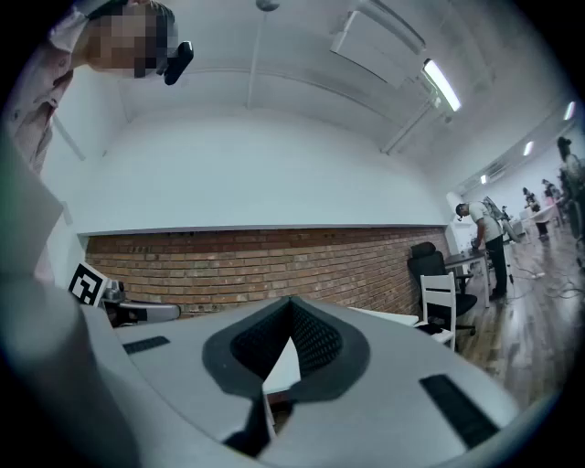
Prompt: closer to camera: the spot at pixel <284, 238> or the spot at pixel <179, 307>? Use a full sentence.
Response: Of the two, the spot at pixel <284, 238> and the spot at pixel <179, 307>, the one nearest the camera is the spot at pixel <179, 307>.

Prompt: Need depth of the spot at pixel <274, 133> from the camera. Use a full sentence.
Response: The estimated depth of the spot at pixel <274, 133> from the camera is 51.0 inches.

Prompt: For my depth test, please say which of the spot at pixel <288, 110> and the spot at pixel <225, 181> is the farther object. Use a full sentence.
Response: In terms of distance to the camera, between the spot at pixel <288, 110> and the spot at pixel <225, 181> the larger belongs to the spot at pixel <288, 110>.

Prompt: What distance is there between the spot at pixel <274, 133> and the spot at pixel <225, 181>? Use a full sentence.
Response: The distance from the spot at pixel <274, 133> to the spot at pixel <225, 181> is 32.3 inches.

